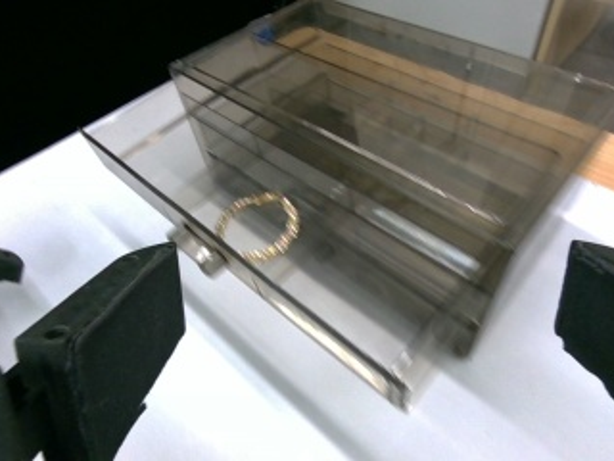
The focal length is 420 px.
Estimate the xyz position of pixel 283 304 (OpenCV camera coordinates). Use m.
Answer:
(-0.010, 0.030, 0.171)

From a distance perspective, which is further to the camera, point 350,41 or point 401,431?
point 350,41

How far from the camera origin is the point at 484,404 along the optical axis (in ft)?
0.706

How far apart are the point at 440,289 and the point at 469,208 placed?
54mm

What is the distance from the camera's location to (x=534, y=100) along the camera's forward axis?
23.4 cm

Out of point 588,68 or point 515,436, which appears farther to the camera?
point 588,68

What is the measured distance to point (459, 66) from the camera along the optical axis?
0.260 meters

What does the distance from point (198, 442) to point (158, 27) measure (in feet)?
2.082

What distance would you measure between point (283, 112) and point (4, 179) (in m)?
0.302

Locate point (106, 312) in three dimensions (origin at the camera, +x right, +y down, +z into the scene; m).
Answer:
(-0.031, 0.013, 0.067)

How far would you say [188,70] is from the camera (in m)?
0.266

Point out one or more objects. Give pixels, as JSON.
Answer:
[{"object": "clear drawer box", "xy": [377, 181]}, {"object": "gold ring", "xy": [256, 227]}]

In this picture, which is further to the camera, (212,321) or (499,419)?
(212,321)

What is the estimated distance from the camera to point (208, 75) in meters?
0.259

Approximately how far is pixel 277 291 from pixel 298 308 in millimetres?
12

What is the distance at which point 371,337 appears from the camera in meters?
0.247

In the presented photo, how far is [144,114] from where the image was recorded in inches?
10.79

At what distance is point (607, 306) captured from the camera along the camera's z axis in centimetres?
7.6
